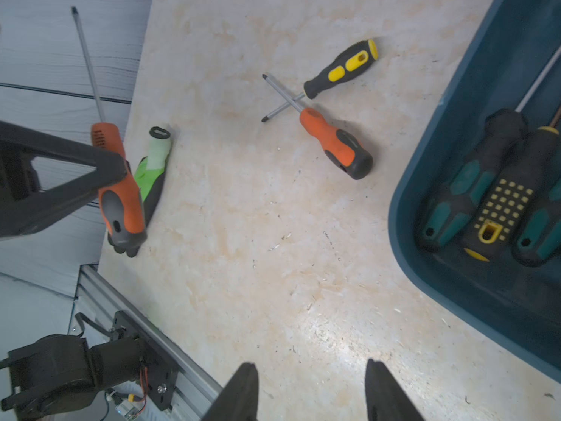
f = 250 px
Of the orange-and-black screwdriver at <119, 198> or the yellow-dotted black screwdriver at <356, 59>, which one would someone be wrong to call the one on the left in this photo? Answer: The yellow-dotted black screwdriver.
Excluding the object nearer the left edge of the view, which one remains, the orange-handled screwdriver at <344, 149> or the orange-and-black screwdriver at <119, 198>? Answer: The orange-handled screwdriver.
